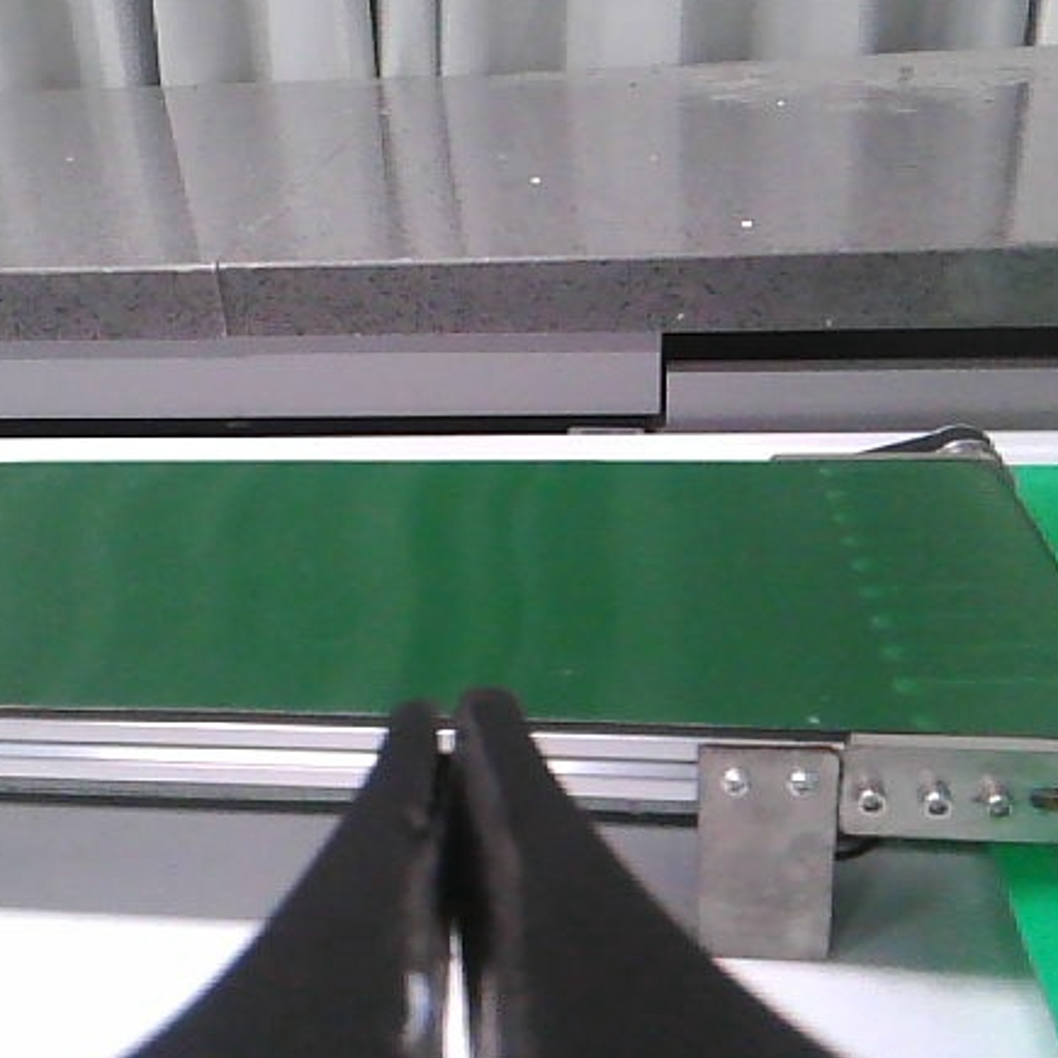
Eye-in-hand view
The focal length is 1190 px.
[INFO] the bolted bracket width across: 3.4cm
